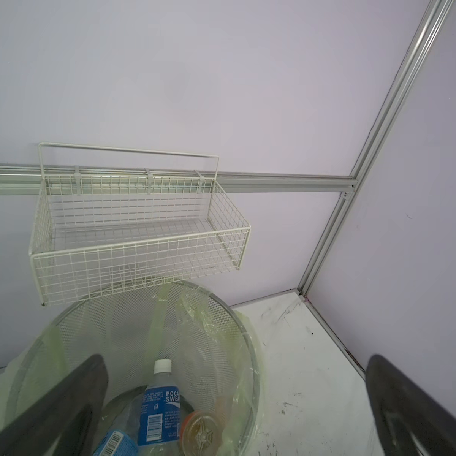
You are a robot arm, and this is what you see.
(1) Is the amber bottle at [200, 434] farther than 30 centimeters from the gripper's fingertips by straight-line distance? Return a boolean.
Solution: true
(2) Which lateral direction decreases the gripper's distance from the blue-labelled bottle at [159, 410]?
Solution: left
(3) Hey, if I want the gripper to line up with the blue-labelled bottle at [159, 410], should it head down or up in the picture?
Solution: down
